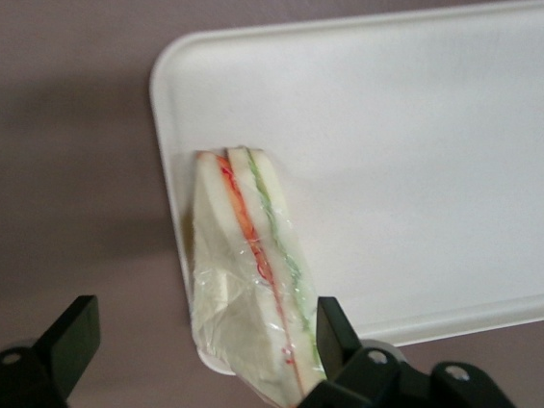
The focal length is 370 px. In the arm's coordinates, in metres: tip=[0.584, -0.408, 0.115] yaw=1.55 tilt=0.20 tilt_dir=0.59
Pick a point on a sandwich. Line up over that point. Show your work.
Sandwich: at (250, 265)
Where the gripper would land: (203, 217)
Error right in the picture ≈ 0.025 m
Error up in the picture ≈ -0.012 m
Picture right, in the arm's axes = (cos(yaw), sin(yaw)) = (cos(1.55), sin(1.55)) = (0.021, 1.000)
Picture up, in the arm's axes = (-sin(yaw), cos(yaw)) = (-1.000, 0.021)
Move = error right × picture right + error up × picture up = 0.025 × (0.021, 1.000) + (-0.012) × (-1.000, 0.021) = (0.013, 0.025) m
Target = tip + move = (0.584, -0.408) + (0.013, 0.025) = (0.597, -0.383) m
Length of the move = √(0.013² + 0.025²) = 0.028 m
Lined up before moving (within 0.02 m)? 0.028 ≥ 0.02, so no
